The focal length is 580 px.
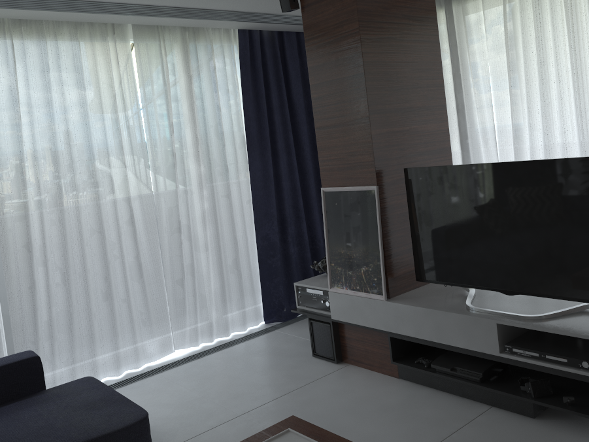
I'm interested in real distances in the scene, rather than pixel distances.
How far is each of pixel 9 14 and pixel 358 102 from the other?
229 centimetres

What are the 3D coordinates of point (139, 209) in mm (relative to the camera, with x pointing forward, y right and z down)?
(4329, -1165, -87)

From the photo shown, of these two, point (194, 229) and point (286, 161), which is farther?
point (286, 161)

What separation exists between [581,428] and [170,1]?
11.1ft

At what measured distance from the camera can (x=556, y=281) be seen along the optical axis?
293 centimetres

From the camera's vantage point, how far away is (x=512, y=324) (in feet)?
9.63

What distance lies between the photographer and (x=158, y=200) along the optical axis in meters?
4.41

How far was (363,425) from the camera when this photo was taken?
3.14 metres

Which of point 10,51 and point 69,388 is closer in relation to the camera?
point 69,388

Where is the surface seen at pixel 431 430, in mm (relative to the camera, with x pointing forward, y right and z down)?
(3017, 690, 1050)

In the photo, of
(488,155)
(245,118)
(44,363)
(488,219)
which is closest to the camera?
(488,219)

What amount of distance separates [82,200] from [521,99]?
10.9 feet

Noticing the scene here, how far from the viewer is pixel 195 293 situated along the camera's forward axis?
183 inches

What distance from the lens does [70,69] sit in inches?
156

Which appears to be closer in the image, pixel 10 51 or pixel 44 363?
pixel 10 51

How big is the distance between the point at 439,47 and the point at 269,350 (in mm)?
2527

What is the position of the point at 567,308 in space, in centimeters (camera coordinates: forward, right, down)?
(299, 138, 44)

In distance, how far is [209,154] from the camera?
15.4 feet

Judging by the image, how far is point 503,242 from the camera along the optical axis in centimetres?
312

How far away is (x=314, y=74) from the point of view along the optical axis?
3.77 meters

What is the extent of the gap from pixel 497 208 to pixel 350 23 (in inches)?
55.2

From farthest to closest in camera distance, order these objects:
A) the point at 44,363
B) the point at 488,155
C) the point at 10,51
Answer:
the point at 488,155 → the point at 44,363 → the point at 10,51

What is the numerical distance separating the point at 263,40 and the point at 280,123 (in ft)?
2.46
